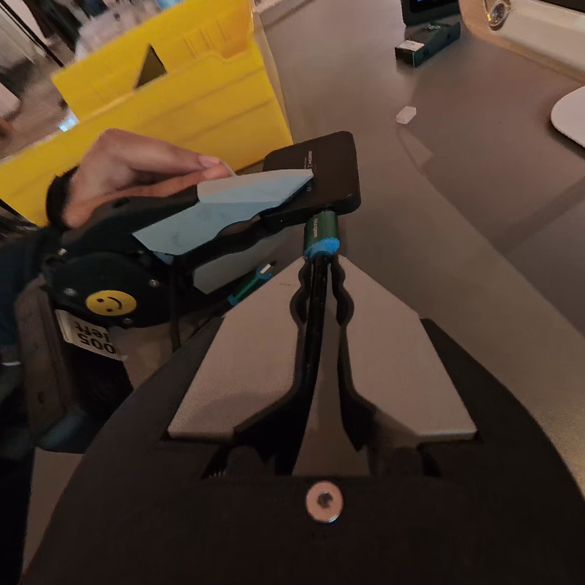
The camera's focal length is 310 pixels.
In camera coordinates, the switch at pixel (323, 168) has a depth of 18.2 centimeters.
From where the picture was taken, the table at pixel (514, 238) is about 17.6 centimeters away.
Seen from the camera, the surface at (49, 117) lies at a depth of 397.3 centimeters.
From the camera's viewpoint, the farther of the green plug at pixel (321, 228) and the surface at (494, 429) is the green plug at pixel (321, 228).
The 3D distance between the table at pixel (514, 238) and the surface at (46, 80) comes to 652.5 centimeters.
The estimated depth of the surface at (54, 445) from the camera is 14.6 centimeters.
